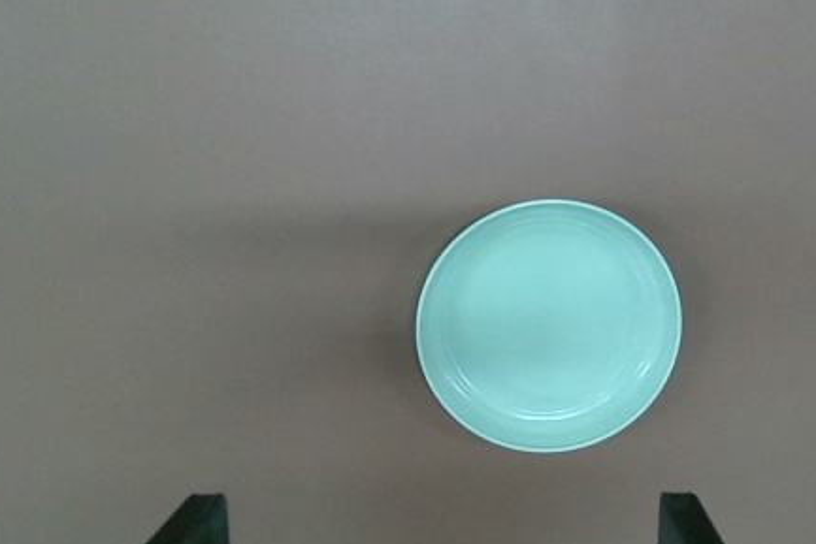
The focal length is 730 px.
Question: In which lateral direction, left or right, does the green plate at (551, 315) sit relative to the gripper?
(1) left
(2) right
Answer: 2

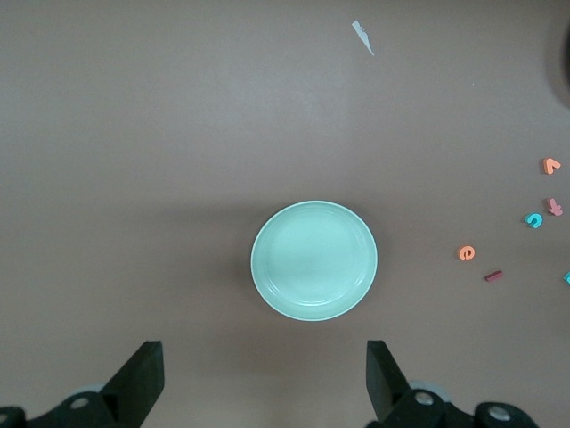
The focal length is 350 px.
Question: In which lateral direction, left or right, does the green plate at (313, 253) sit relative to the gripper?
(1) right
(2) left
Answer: 1

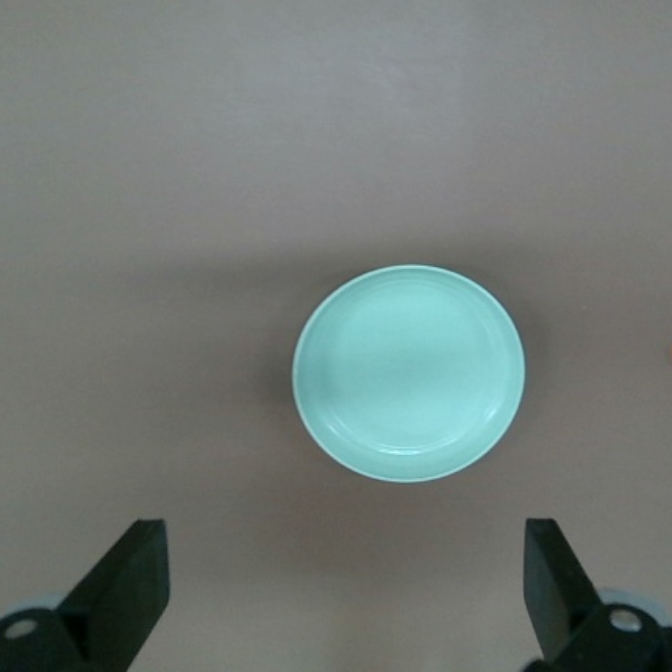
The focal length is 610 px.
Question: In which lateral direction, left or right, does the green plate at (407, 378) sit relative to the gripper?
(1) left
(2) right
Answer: 2

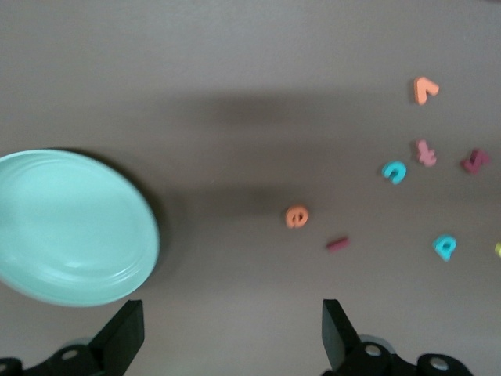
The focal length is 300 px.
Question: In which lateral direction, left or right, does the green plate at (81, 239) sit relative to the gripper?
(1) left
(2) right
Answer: 1

